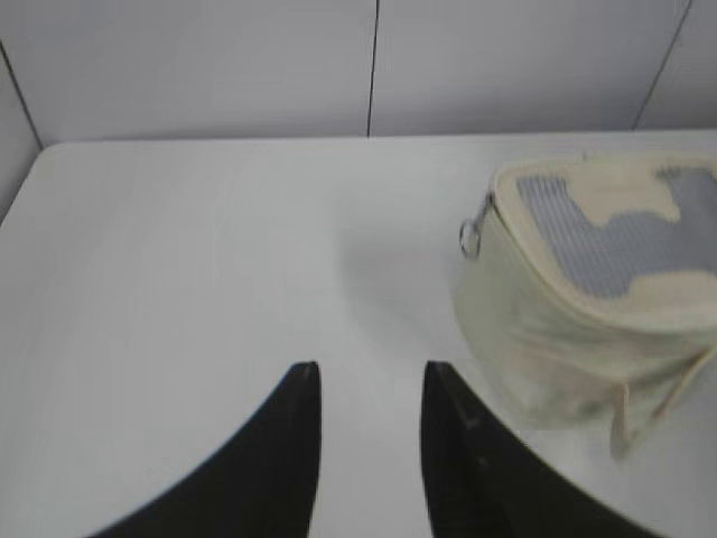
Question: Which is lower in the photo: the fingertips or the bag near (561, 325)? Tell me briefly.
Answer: In the photo, the fingertips appear lower than the bag near (561, 325).

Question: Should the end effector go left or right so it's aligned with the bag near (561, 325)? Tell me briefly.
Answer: Right.

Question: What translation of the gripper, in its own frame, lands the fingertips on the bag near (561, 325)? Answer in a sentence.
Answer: Move the gripper 0.120 meters to the right, 0.089 meters down and 0.202 meters forward.

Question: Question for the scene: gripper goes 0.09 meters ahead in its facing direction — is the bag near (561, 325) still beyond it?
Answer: yep

